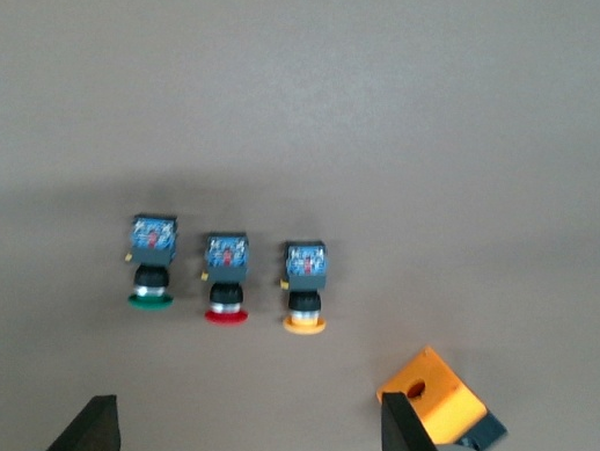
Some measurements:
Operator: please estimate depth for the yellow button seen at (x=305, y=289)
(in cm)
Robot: 38.6 centimeters.
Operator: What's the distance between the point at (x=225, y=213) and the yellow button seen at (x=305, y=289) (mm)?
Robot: 96 millimeters.
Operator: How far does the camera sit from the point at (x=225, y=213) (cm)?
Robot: 39.4 centimeters.
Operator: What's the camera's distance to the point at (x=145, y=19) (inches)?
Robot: 13.9 inches.
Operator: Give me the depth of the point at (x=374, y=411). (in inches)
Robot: 17.7 inches.
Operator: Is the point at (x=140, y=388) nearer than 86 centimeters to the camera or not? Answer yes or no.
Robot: Yes.
